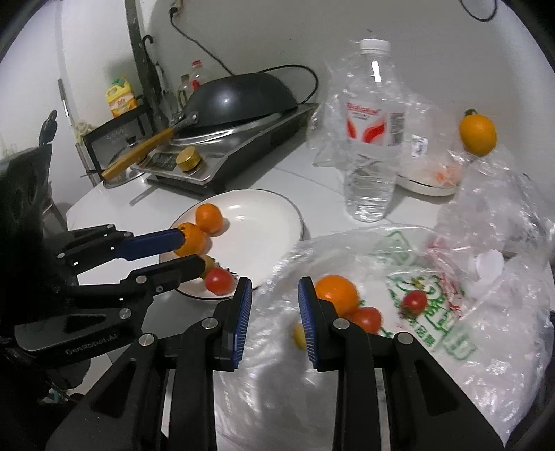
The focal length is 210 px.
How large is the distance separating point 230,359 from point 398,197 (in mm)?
329

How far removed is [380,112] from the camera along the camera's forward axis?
17.0cm

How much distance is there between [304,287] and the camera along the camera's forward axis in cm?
10.7

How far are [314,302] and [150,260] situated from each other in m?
0.265

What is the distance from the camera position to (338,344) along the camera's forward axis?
0.070 metres

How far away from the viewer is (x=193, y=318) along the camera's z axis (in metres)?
0.198

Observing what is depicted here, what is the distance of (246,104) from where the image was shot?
39.2cm

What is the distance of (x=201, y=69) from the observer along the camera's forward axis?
55.2 centimetres

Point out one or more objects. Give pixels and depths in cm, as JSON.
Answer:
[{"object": "red tomato", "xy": [219, 280], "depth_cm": 19.8}, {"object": "white plate", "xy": [264, 226], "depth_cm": 27.9}, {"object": "plastic bag", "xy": [434, 302], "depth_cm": 16.5}, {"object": "small dish", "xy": [430, 184], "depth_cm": 25.3}]

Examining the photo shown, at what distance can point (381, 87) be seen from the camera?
16.0 cm

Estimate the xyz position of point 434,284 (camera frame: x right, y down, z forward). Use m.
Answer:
(0.176, 0.064, 0.178)

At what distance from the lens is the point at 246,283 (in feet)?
0.365

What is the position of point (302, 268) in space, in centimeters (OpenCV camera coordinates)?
(2.4, 3.6, 17.9)

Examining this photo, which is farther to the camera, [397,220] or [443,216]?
[397,220]

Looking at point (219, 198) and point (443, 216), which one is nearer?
point (443, 216)

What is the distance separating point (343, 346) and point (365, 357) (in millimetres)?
12

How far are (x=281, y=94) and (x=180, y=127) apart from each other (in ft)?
0.790

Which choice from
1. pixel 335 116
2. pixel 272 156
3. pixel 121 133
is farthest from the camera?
pixel 121 133
